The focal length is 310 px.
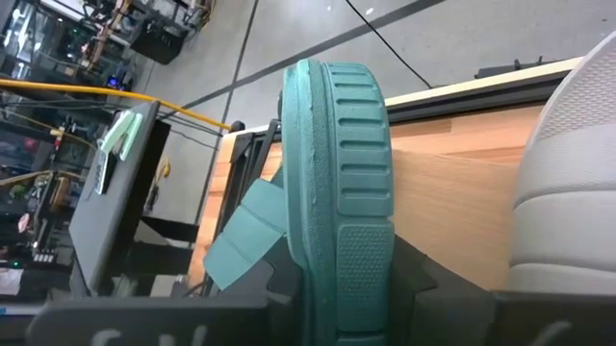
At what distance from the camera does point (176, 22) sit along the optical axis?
4.426 meters

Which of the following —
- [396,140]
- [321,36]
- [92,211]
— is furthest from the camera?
[321,36]

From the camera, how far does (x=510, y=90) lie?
0.972ft

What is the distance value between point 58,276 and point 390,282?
4.716 m

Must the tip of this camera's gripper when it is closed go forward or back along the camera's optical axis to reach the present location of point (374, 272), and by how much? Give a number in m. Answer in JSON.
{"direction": "back", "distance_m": 0.040}

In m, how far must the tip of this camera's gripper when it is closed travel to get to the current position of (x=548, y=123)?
0.103

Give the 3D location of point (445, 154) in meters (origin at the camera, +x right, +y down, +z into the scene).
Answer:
(0.152, -0.024, 0.338)

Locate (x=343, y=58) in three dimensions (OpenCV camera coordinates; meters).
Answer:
(0.227, -0.707, 1.866)

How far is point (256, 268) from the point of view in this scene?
0.226ft

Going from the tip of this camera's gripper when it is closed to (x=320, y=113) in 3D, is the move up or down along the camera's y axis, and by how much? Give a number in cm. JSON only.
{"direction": "up", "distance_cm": 3.3}

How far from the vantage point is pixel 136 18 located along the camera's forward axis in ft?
14.425

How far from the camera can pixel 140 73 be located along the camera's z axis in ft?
19.630

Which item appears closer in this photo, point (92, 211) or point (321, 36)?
point (92, 211)

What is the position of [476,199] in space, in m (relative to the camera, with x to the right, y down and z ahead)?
(0.167, 0.023, 0.302)

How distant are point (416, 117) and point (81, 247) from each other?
0.960m

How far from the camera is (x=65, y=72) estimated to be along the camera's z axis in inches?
195.59

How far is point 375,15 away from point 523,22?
802 millimetres

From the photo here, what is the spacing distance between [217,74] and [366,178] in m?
3.515

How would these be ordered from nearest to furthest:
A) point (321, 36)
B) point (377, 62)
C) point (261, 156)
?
point (261, 156) → point (377, 62) → point (321, 36)

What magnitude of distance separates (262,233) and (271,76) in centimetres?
239.3

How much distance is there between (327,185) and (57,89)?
33.09 inches

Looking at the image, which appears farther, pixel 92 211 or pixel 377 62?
pixel 377 62

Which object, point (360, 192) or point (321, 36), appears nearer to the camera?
point (360, 192)

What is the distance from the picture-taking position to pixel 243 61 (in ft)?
9.516

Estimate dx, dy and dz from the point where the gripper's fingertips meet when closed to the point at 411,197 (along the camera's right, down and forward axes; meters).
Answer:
(0.111, 0.006, 0.246)

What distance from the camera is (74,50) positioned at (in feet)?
16.316

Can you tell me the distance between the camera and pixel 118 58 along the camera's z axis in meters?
5.584
